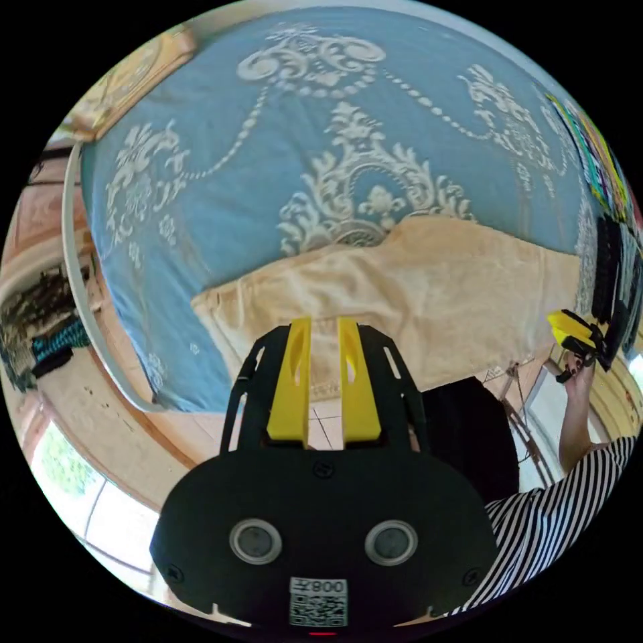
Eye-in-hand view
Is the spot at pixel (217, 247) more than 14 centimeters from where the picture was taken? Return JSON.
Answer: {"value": true}
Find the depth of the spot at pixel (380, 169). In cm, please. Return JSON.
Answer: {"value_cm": 19.9}
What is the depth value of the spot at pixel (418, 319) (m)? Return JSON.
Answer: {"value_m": 0.279}
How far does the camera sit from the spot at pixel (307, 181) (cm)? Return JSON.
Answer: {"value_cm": 21.1}
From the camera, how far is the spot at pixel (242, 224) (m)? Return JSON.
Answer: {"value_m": 0.236}
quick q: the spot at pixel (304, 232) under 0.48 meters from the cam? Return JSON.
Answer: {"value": true}
